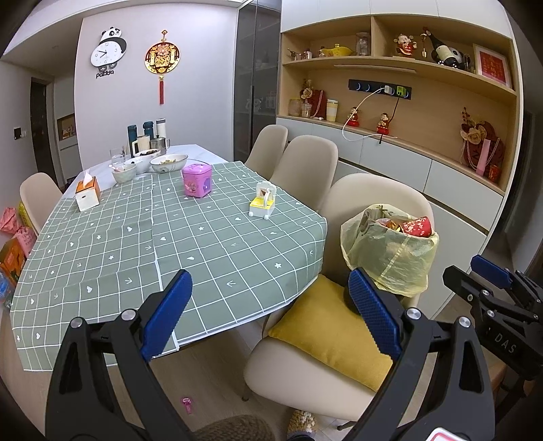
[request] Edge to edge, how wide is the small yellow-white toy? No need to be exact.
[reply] approximately 6 cm
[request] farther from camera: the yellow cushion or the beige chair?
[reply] the beige chair
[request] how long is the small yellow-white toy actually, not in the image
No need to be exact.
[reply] approximately 10 cm
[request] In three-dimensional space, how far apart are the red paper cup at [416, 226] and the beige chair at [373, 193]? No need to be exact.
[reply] approximately 18 cm
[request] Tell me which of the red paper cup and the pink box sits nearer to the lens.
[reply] the red paper cup
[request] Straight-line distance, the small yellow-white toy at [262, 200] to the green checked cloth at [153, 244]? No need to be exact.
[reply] approximately 31 cm
